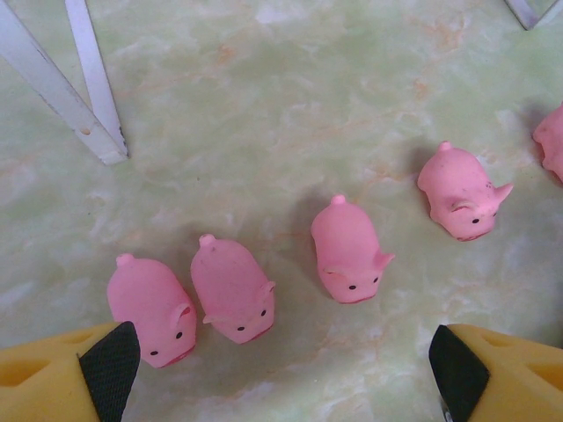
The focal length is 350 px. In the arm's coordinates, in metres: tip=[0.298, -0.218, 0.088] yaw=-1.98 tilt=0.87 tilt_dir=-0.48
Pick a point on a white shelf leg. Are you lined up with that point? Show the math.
White shelf leg: pixel (20, 48)
Spot straight below the gripper: (275, 325)
Offset right in the image ~ -0.084 m
Offset up in the image ~ 0.079 m
Image right, in the arm's axes = (cos(yaw), sin(yaw)) = (cos(-1.98), sin(-1.98)) = (-0.398, -0.917)
Image up, in the arm's axes = (-sin(yaw), cos(yaw)) = (0.917, -0.398)
Move = offset right * image right + offset up * image up = -0.084 * (-0.398, -0.917) + 0.079 * (0.917, -0.398) = (0.106, 0.046) m
Goal = tip + move = (0.298, -0.218) + (0.106, 0.046) = (0.404, -0.172) m
Length of the move = sqrt(0.106**2 + 0.046**2) = 0.116 m
Lined up (within 0.02 m)? 0.116 >= 0.02, so no
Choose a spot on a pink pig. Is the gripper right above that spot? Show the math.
Pink pig: pixel (147, 296)
Spot straight below the gripper: (275, 325)
Offset right in the image ~ -0.052 m
Offset up in the image ~ 0.010 m
Image right, in the arm's axes = (cos(yaw), sin(yaw)) = (cos(-1.98), sin(-1.98)) = (-0.398, -0.917)
Image up, in the arm's axes = (-sin(yaw), cos(yaw)) = (0.917, -0.398)
Move = offset right * image right + offset up * image up = -0.052 * (-0.398, -0.917) + 0.010 * (0.917, -0.398) = (0.030, 0.044) m
Goal = tip + move = (0.298, -0.218) + (0.030, 0.044) = (0.328, -0.174) m
Length of the move = sqrt(0.030**2 + 0.044**2) = 0.053 m
Lined up (within 0.02 m)? 0.053 >= 0.02, so no
